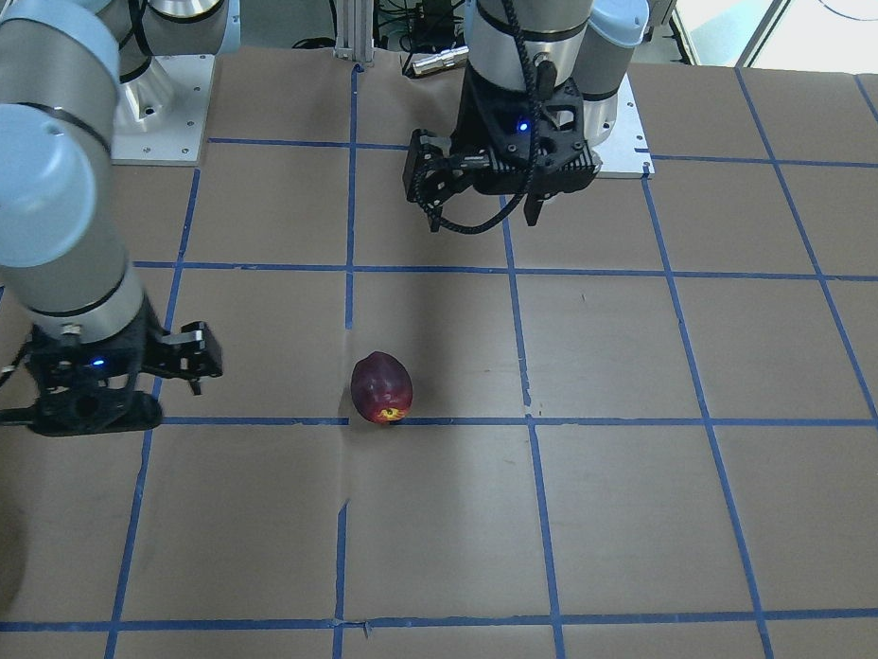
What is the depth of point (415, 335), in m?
0.92
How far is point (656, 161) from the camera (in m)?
1.10
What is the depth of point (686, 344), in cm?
93.8
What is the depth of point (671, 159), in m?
1.10
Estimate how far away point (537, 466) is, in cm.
83.5
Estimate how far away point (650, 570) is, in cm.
77.7
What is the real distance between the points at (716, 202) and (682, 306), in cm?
22.9
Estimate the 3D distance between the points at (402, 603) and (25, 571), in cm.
42.9
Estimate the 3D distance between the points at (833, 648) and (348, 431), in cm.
61.0
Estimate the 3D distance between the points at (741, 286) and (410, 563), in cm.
64.0
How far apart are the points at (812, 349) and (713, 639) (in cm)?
44.2
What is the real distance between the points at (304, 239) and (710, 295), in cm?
61.2
